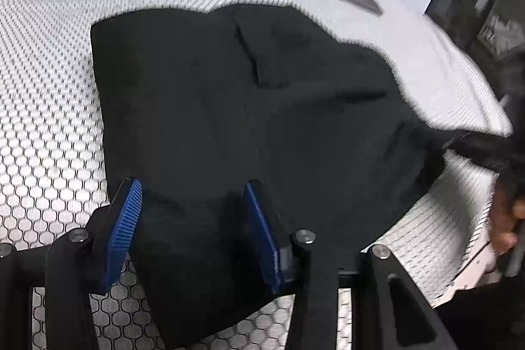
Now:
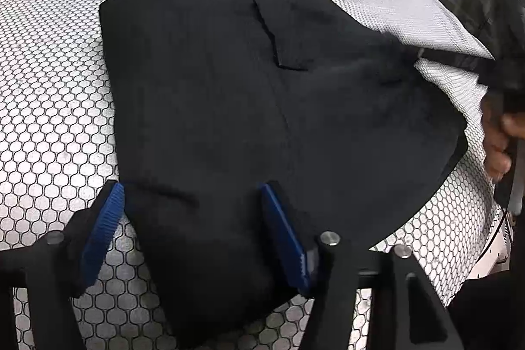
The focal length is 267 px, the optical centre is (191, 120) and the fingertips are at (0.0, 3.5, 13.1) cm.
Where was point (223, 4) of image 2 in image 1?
[209, 27]
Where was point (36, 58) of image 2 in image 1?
[28, 73]
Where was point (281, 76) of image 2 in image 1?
[260, 94]
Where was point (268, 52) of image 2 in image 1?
[249, 73]
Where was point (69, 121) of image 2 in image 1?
[59, 137]
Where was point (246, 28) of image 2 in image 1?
[229, 50]
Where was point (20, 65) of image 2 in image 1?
[13, 80]
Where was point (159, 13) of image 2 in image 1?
[147, 34]
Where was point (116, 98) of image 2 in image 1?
[105, 116]
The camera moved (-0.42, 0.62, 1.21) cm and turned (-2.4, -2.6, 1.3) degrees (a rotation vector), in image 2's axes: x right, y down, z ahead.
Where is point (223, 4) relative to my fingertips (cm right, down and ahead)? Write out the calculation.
In image 1: (209, 27)
Lens distortion: too large to triangulate
Depth by eye ~ 19.7 cm
Right of the camera ~ 2.6 cm
Down from the camera ~ -9.2 cm
Offset = (right, down, depth) - fingertips = (2.6, -9.2, 19.7) - (0.0, 3.5, 13.1) = (2.6, -12.7, 6.6) cm
Is that point where the fingertips would close? no
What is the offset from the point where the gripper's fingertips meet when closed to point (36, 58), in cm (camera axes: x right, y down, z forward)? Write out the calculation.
In image 1: (28, 73)
Lens distortion: too large to triangulate
Depth by eye ~ 19.2 cm
Right of the camera ~ -13.0 cm
Down from the camera ~ -5.2 cm
Offset = (right, down, depth) - fingertips = (-13.0, -5.2, 19.2) - (0.0, 3.5, 13.1) = (-13.0, -8.7, 6.1) cm
Is that point where the fingertips would close? no
